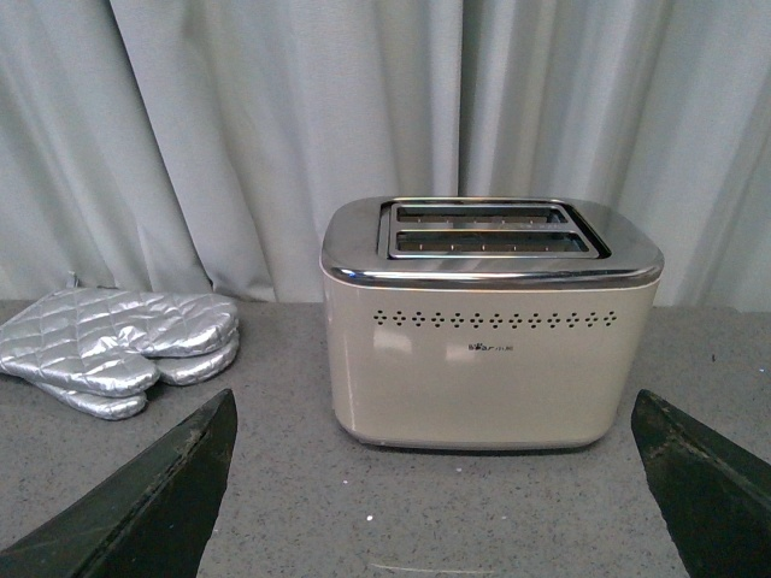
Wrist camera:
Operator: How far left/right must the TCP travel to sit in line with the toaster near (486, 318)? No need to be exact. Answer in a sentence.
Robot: To line the gripper up with the toaster near (486, 318), it needs to move 0.06 m to the right.
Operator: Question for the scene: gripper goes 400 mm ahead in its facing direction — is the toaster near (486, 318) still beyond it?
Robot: no
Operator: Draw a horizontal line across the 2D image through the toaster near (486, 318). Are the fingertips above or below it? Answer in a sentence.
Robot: In the 2D image, the fingertips are below the toaster near (486, 318).
